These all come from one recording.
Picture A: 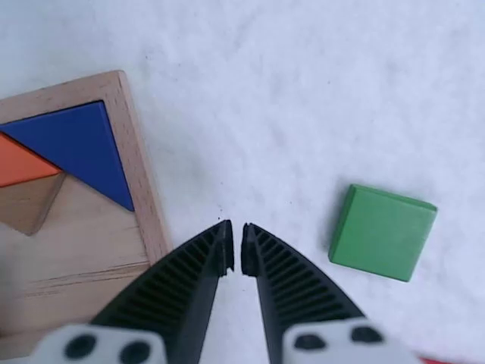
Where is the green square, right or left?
right

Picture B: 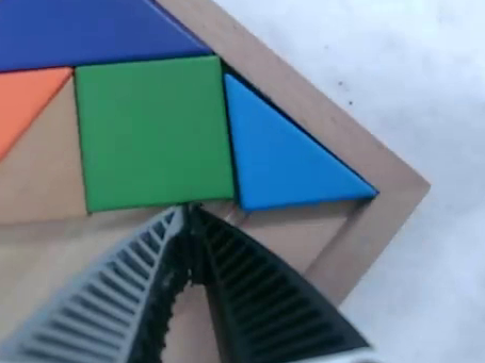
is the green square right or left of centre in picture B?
left

